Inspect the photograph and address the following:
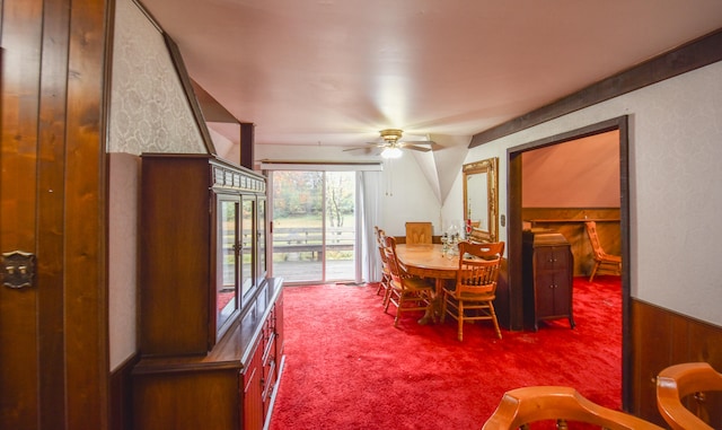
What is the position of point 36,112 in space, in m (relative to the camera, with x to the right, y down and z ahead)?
(-1.08, -0.34, 1.02)

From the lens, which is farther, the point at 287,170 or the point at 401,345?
the point at 287,170

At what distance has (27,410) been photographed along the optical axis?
3.34 feet

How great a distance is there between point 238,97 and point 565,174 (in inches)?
170

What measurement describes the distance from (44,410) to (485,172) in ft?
12.9

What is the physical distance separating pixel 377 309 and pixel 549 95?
291 centimetres

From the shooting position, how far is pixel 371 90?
2.32 meters

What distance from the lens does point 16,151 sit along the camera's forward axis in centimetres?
100

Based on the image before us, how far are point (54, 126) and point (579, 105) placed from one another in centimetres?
307

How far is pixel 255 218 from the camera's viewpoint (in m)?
2.06

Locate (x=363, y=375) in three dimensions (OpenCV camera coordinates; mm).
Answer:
(22, 1277, 2436)

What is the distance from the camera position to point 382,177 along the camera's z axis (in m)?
5.11

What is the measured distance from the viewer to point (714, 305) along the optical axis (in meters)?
1.55

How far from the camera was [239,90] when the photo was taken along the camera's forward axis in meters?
2.31

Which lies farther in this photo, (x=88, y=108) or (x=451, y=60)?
(x=451, y=60)

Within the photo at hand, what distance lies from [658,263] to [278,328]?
2.51 metres

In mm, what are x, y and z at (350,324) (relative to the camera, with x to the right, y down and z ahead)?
(-121, 1234, 3445)

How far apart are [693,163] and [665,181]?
0.53ft

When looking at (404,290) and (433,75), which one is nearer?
(433,75)

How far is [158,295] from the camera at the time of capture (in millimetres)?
1274

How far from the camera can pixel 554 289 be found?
11.0 ft

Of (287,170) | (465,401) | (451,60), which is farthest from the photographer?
(287,170)

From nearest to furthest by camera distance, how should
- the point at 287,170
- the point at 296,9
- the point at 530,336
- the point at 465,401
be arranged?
1. the point at 296,9
2. the point at 465,401
3. the point at 530,336
4. the point at 287,170
